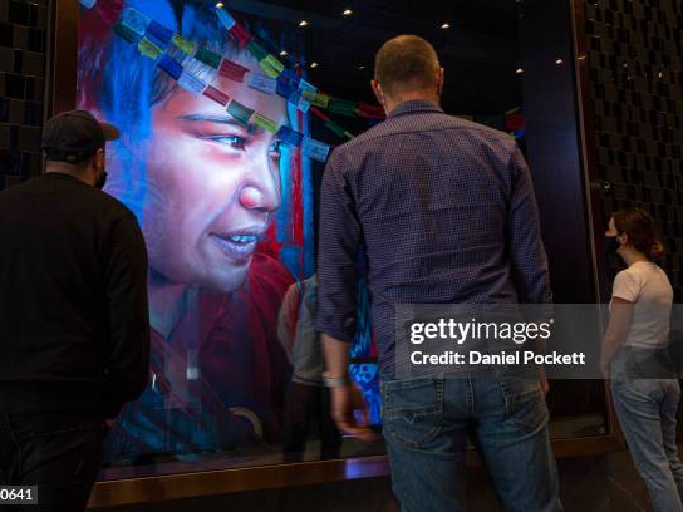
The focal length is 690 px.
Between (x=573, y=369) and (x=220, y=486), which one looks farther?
(x=573, y=369)

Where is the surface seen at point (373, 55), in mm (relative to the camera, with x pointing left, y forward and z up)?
(-133, 2888, 837)

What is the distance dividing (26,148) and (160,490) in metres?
1.06

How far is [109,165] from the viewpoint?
2238mm

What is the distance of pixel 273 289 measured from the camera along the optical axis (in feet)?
8.31

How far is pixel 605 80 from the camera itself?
317cm

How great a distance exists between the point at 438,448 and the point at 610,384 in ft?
5.51

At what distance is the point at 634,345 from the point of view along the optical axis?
8.18ft

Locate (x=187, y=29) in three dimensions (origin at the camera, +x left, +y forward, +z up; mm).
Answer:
(556, 2483, 819)

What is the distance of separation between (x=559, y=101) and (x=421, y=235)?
211cm

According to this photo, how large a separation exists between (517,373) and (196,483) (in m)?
1.23

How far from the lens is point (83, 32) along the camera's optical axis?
7.22 ft

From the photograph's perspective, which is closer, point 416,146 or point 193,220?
point 416,146

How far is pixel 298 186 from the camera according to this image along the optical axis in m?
2.64

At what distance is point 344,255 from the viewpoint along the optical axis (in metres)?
1.32

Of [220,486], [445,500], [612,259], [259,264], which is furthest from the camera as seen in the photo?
[612,259]

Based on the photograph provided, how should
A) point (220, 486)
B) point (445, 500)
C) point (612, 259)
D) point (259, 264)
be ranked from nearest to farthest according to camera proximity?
point (445, 500), point (220, 486), point (259, 264), point (612, 259)

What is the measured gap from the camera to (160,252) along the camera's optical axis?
7.67ft

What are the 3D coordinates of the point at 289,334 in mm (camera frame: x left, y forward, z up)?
(191, 2522, -287)

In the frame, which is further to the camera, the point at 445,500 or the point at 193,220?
the point at 193,220

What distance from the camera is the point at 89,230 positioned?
4.44 ft

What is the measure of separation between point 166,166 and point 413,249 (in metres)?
1.36

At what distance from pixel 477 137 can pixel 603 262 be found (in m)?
1.82
